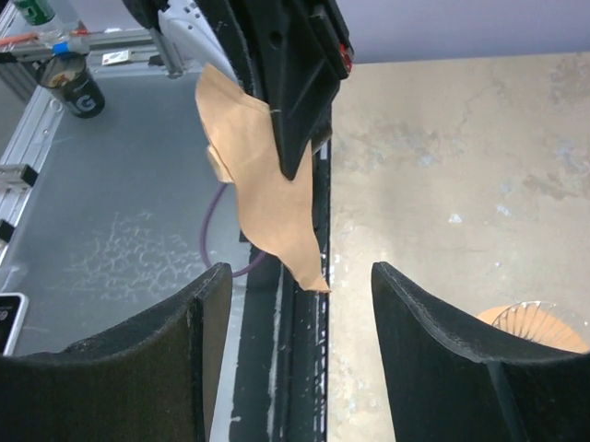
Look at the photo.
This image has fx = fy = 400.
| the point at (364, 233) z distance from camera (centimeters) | 57.7 |
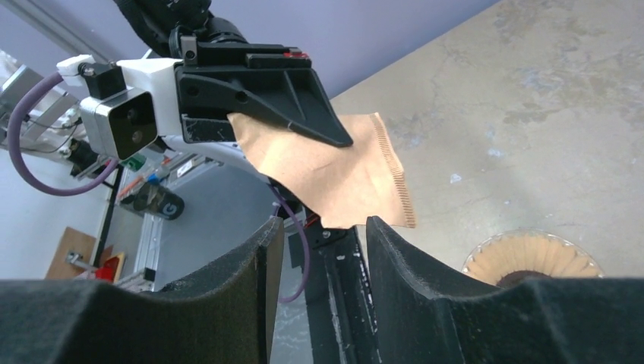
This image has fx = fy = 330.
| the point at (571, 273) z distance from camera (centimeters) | 25.3 |
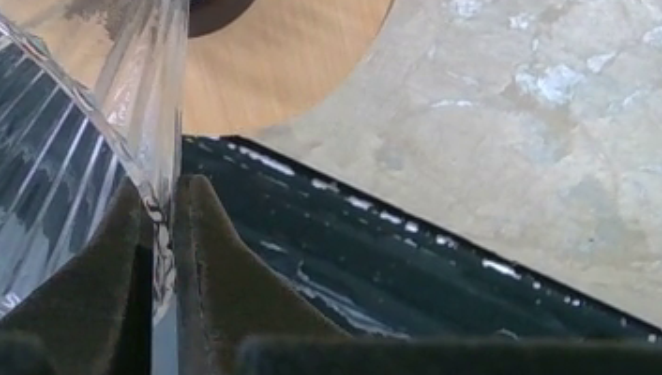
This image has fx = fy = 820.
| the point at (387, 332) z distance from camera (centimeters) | 42.9 |
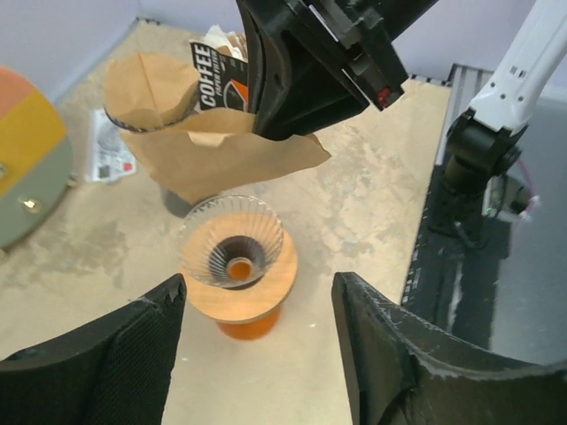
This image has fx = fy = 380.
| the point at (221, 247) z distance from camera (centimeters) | 39.3 |
